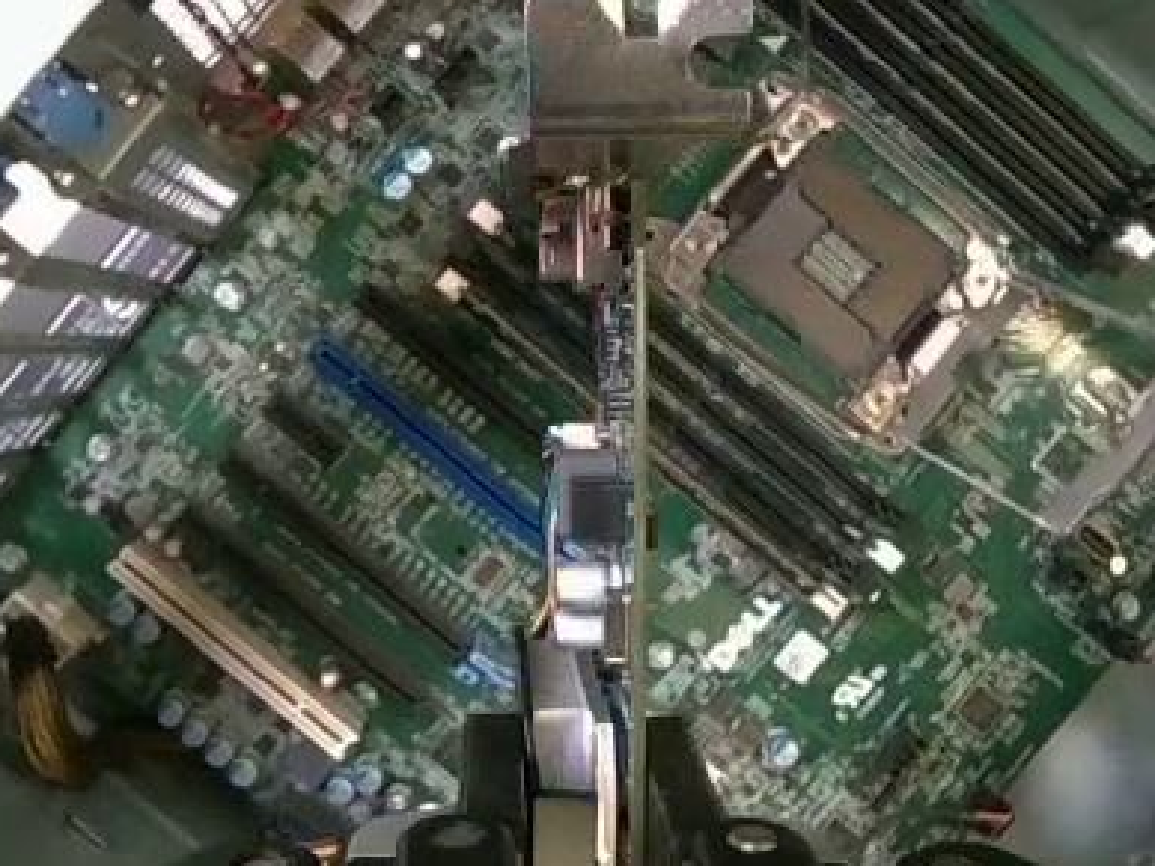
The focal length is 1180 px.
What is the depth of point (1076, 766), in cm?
35.7
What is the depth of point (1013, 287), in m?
0.335
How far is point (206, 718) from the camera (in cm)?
34.1
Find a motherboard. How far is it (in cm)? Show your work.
Pixel: (983, 370)
Endpoints: (287, 135), (1058, 724)
Apparent size = √((1058 - 287)² + (724 - 135)²) = 970 px
Real size ≈ 28.6 cm
Depth = focal length × real size / apparent size = 1180 × 28.6 / 970 = 34.8 cm
